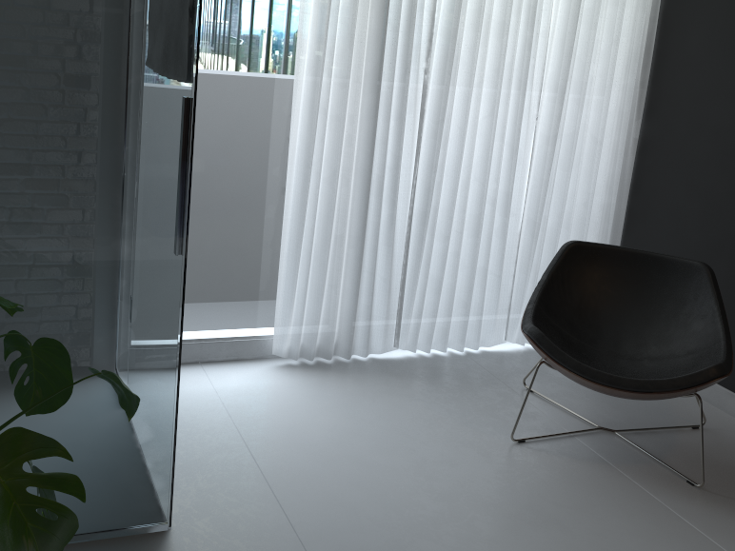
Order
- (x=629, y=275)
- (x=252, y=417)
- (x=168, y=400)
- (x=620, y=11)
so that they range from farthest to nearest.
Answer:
(x=620, y=11), (x=629, y=275), (x=252, y=417), (x=168, y=400)

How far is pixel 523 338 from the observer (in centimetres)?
431

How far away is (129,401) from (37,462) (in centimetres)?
57

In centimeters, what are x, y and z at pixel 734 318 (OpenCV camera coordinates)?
(160, 18, 377)

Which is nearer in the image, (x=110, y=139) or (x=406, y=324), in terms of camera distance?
(x=110, y=139)

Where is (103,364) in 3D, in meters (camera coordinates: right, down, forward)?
(-0.72, 0.24, 2.29)

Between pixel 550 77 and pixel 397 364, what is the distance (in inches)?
60.4

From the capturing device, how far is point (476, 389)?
3.77 meters

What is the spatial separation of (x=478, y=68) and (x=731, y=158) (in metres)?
1.17

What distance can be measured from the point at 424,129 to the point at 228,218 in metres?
0.97

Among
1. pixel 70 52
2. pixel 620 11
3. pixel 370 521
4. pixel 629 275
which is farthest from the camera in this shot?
pixel 620 11

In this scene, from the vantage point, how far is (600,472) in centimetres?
317

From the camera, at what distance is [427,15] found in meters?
3.59

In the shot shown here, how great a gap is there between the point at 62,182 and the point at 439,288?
222 centimetres

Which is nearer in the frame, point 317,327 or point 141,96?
point 141,96

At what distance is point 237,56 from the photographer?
11.3ft

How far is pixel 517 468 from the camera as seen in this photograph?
10.3 feet

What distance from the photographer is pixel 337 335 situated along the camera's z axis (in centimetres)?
392

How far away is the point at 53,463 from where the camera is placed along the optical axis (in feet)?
7.62

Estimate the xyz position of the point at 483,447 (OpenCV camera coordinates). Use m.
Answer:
(0.43, 0.65, 3.25)

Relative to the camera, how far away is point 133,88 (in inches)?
82.8

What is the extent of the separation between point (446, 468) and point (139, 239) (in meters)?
1.45
